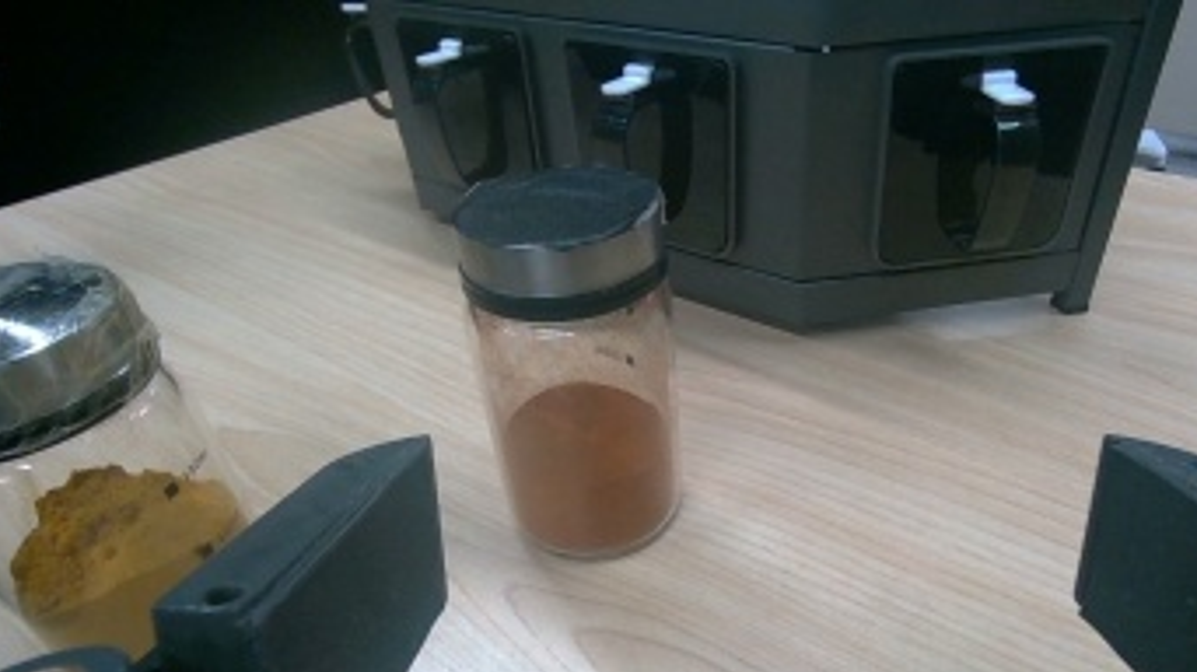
**Please, the length of the silver-capped jar located at (558, 225)? Reply in plain English.**
Somewhere around 133 millimeters.

**Tell me if the silver-capped jar located at (558, 225) would slide into a 100 millimeters opening without touching the sides. True or false?**
true

**How far is the silver-capped jar located at (558, 225) from where the picture was taken? Reply in plain English.**
Looks like 220 millimeters.

